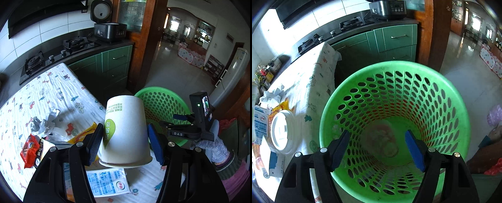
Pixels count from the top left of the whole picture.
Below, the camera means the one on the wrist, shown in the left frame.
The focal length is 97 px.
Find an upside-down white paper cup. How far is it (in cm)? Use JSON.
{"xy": [125, 132], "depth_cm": 9.6}
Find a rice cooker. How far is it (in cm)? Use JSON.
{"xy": [109, 31], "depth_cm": 67.9}
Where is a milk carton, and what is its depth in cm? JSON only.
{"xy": [108, 183], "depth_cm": 13.6}
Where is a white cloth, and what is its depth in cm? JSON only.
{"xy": [55, 93], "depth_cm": 31.1}
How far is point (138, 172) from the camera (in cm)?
18.7
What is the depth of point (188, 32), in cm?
313.5
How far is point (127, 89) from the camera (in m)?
1.441
